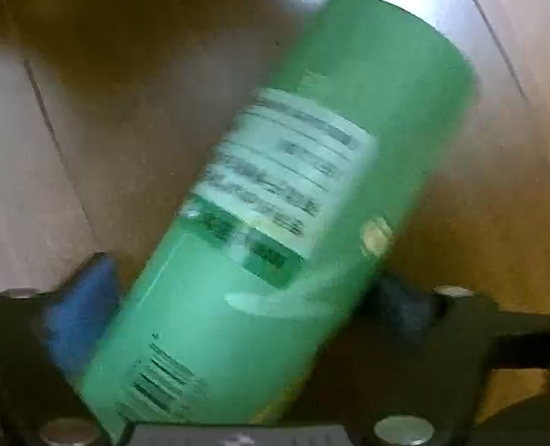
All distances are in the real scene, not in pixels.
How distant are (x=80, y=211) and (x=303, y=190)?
3.02 inches

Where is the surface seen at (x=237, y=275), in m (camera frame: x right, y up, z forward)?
(-0.007, -0.010, 0.113)

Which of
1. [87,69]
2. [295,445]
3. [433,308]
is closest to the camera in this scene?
[295,445]

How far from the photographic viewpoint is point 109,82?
0.520ft

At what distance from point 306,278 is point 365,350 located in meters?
0.062

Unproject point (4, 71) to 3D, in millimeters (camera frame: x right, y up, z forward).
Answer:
(-83, 44, 156)

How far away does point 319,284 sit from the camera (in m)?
0.115

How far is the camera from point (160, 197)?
0.525 ft

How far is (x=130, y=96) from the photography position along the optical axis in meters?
0.159

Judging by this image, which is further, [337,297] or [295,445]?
[337,297]

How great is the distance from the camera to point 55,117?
15.7 centimetres

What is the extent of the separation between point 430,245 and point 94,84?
0.110 meters

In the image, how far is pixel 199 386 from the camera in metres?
0.113

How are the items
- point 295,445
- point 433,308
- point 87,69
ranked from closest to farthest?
1. point 295,445
2. point 433,308
3. point 87,69

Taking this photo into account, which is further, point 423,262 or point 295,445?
point 423,262

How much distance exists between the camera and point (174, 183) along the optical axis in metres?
0.160

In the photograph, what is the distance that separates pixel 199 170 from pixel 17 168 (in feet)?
0.180

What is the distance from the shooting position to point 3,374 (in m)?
0.074

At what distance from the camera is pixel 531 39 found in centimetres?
16.9

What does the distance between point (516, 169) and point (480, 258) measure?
3.0 cm

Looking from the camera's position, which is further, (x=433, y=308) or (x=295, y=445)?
(x=433, y=308)

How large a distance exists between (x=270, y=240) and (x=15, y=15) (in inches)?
4.41

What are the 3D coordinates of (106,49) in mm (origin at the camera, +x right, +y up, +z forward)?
(-50, 51, 158)
